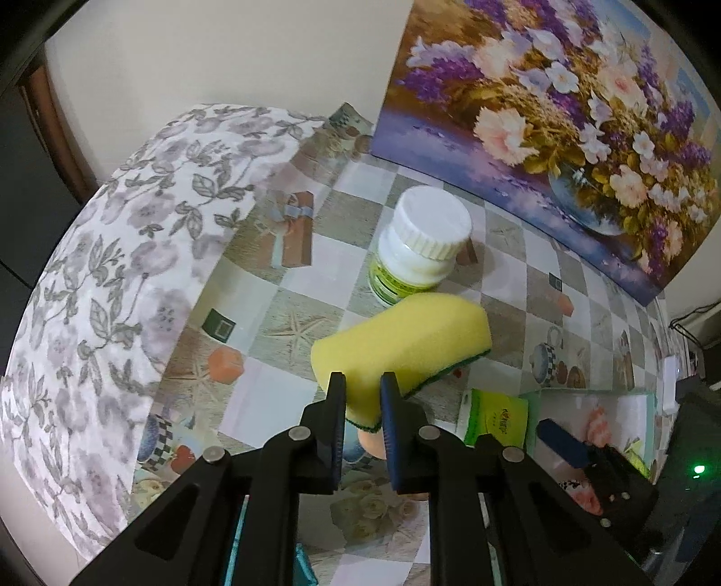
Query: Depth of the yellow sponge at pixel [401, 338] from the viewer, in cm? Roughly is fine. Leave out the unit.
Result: 14
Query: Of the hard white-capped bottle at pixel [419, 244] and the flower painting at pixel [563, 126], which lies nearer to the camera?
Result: hard white-capped bottle
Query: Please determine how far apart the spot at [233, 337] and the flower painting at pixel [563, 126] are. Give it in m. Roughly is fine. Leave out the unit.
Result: 0.42
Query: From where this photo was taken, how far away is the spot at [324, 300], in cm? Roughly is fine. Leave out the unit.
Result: 24
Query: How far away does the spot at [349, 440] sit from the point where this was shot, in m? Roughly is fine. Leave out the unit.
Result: 0.20
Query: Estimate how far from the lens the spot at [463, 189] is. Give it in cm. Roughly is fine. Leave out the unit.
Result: 33
